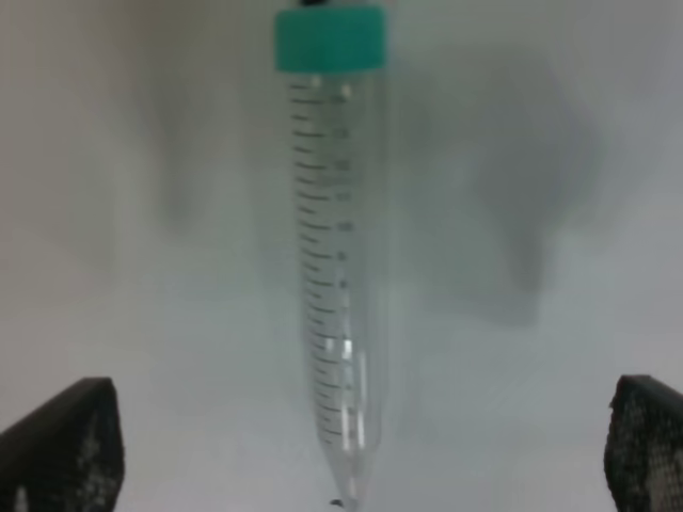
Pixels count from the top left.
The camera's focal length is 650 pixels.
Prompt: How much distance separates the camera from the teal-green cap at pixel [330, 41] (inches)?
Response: 5.1 inches

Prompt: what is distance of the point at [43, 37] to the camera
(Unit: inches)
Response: 5.5 inches

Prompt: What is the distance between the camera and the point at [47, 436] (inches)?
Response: 3.6 inches

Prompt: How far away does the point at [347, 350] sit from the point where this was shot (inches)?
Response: 6.4 inches

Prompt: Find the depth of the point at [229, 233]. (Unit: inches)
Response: 6.0 inches

